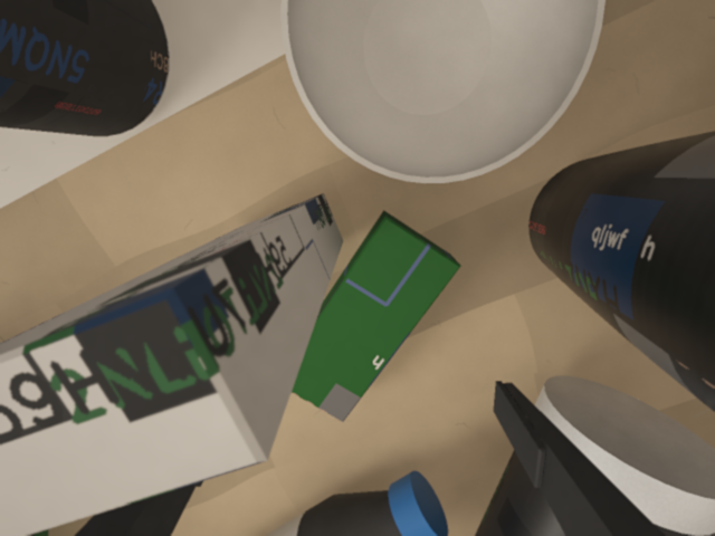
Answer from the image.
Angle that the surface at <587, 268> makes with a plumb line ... 5°
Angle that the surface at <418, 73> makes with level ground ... 0°
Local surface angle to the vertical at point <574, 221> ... 6°
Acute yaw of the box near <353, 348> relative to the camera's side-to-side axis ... 57°
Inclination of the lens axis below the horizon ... 74°
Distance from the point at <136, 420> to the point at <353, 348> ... 12 centimetres
